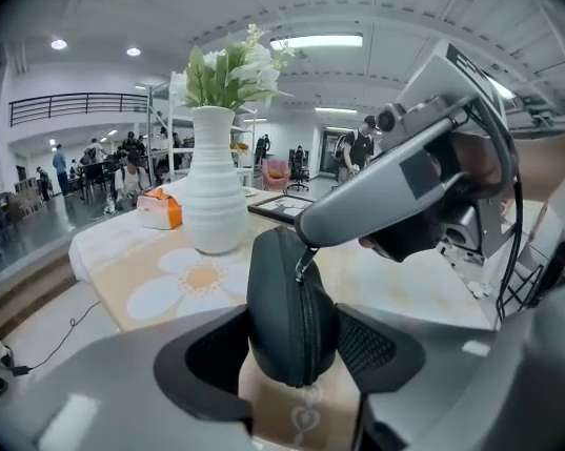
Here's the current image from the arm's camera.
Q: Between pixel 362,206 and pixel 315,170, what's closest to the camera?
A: pixel 362,206
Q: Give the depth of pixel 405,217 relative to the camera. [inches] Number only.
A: 2.5
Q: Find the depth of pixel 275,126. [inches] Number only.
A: 188.6
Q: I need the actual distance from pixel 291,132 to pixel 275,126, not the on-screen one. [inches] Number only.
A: 23.8
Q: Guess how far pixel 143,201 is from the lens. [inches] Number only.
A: 10.7
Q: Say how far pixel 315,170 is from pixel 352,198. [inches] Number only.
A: 213.9
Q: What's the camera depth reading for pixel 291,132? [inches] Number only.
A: 188.8
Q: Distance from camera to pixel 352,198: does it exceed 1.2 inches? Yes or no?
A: yes
